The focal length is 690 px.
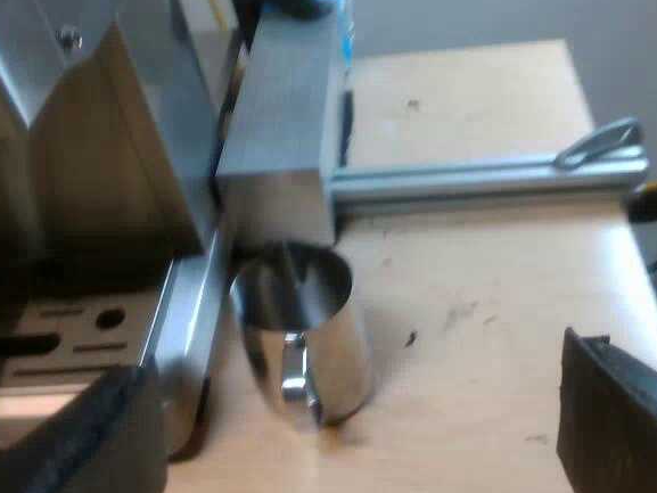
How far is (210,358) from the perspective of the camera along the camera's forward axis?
481 mm

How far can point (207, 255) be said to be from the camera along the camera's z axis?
0.485m

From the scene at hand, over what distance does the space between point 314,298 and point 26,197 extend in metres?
0.204

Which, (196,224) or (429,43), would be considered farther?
(429,43)

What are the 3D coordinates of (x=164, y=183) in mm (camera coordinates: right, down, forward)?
(-105, -40, 450)

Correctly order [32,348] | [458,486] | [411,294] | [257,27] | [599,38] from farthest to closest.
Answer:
[599,38] > [257,27] > [411,294] > [32,348] > [458,486]

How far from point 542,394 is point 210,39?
52.0 centimetres

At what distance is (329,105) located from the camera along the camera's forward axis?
1.922 ft

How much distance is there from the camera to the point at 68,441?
80mm

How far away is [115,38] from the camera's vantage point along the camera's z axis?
0.388m

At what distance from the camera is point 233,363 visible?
47.6 cm

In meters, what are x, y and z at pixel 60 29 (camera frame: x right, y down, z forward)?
(-0.111, -0.091, 0.298)

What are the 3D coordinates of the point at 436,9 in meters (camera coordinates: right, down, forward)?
(0.188, -0.411, 1.218)

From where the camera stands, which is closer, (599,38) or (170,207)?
(170,207)

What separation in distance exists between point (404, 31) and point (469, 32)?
115mm

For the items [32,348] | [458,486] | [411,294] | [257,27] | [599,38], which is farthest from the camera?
[599,38]

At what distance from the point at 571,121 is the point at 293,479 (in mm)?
417

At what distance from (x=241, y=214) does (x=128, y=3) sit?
6.89 inches

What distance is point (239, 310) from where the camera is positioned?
1.318 feet

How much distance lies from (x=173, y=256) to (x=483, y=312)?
0.217 meters

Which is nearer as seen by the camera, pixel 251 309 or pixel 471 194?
pixel 251 309

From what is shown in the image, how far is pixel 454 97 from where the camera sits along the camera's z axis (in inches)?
27.32

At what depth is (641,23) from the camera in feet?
3.974
